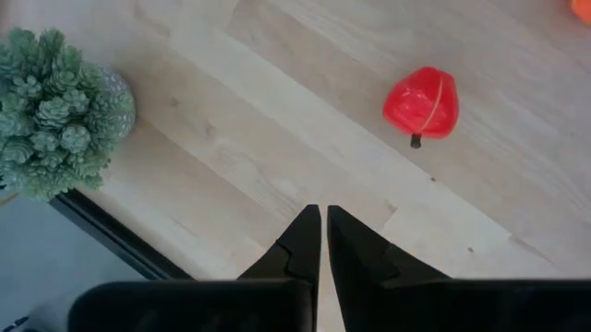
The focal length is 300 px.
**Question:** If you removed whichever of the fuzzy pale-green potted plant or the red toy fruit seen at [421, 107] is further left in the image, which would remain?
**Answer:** The red toy fruit.

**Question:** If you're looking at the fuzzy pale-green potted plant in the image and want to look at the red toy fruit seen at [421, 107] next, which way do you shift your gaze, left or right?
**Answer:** Right.

